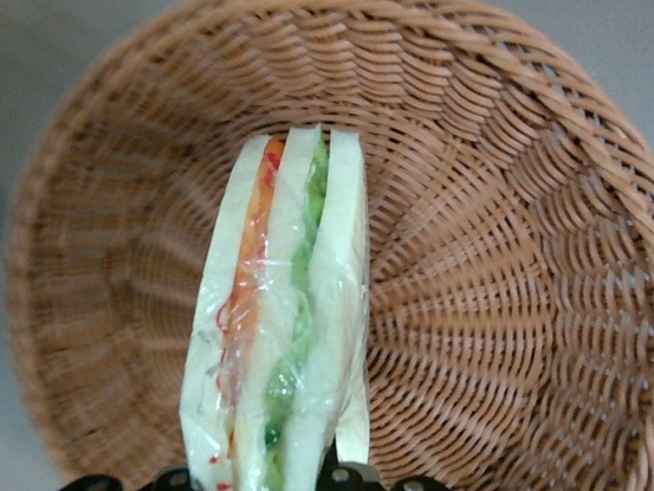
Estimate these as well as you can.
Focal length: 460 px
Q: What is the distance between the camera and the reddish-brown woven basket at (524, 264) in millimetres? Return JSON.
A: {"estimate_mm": 209}
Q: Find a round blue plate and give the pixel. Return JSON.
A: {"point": null}
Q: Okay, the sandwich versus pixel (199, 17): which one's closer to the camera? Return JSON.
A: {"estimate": "sandwich"}
